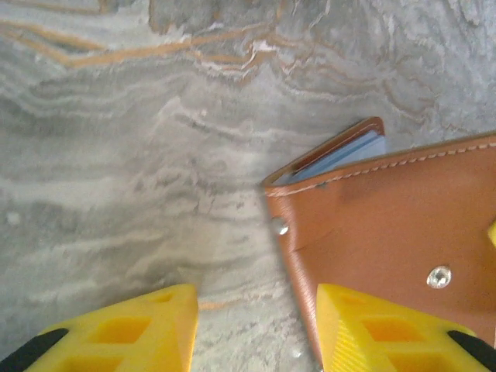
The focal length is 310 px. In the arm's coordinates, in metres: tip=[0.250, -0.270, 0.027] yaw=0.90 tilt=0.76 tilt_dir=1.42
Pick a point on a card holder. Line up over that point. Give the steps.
Card holder: pixel (369, 225)
Where the gripper would land: (229, 285)
Gap right in the picture ≈ 0.042 m
Gap up in the picture ≈ 0.019 m
Picture right, in the arm's axes = (cos(yaw), sin(yaw)) = (cos(0.90), sin(0.90)) = (0.622, 0.783)
Picture up, in the arm's axes = (-sin(yaw), cos(yaw)) = (-0.783, 0.622)
Move = gap right × picture right + gap up × picture up = 0.042 × (0.622, 0.783) + 0.019 × (-0.783, 0.622) = (0.011, 0.045) m
Goal = tip + move = (0.250, -0.270) + (0.011, 0.045) = (0.261, -0.225) m
Distance to move = √(0.011² + 0.045²) = 0.046 m
Lined up already (within 0.02 m)? 0.046 ≥ 0.02, so no
